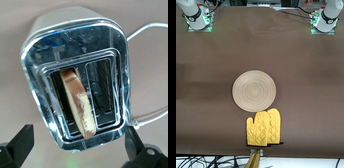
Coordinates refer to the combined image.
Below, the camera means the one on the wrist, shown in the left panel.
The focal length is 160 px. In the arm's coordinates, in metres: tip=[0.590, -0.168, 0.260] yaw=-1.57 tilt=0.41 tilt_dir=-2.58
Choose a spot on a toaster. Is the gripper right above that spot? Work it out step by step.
Toaster: pixel (70, 43)
Going straight down, the gripper lands at: (75, 105)
Error right in the image ≈ 0.003 m
Error up in the image ≈ 0.071 m
Image right, in the arm's axes = (cos(yaw), sin(yaw)) = (cos(-1.57), sin(-1.57)) = (0.001, -1.000)
Image up, in the arm's axes = (-sin(yaw), cos(yaw)) = (1.000, 0.001)
Move = error right × image right + error up × image up = 0.003 × (0.001, -1.000) + 0.071 × (1.000, 0.001) = (0.071, -0.003) m
Target = tip + move = (0.590, -0.168) + (0.071, -0.003) = (0.661, -0.171) m
Distance to move = √(0.071² + (-0.003)²) = 0.071 m
Lined up (within 0.02 m)? 0.071 ≥ 0.02, so no
